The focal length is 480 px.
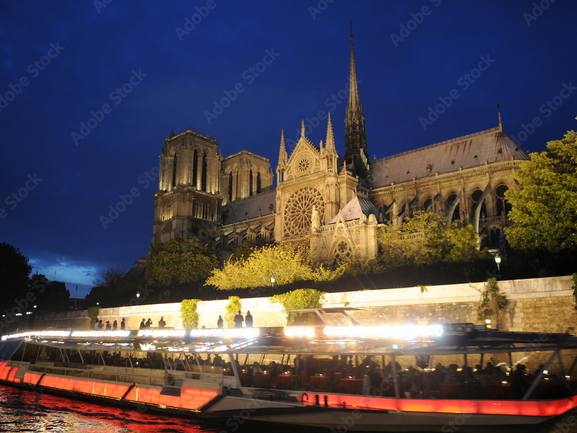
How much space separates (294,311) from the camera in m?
18.1

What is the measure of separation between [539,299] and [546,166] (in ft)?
22.7

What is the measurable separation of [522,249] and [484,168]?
2174cm

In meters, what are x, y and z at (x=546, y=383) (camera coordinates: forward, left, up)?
(9.80, -5.17, -3.35)

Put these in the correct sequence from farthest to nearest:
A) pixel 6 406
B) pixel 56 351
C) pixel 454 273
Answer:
pixel 454 273
pixel 56 351
pixel 6 406

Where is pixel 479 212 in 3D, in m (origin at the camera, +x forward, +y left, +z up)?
(37.17, -14.57, 0.27)

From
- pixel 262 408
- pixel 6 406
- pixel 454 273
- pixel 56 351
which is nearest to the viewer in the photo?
pixel 262 408

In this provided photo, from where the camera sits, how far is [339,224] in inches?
1382

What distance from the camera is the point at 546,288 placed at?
58.2 feet

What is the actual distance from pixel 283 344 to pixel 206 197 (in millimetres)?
58948

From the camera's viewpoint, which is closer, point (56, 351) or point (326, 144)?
point (56, 351)

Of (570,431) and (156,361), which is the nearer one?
(570,431)

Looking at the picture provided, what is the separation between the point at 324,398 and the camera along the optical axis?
454 inches

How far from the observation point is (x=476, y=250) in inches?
1162

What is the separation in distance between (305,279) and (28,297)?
38.0m

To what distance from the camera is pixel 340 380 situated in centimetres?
1166

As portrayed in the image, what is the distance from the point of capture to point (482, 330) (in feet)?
36.3

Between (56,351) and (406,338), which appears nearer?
(406,338)

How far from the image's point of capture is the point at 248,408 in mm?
12514

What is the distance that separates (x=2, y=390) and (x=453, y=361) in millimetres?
18184

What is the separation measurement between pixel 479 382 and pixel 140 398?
396 inches

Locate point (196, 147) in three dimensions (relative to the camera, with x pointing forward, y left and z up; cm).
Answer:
(7249, 1386, 1039)

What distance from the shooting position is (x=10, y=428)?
1243 centimetres
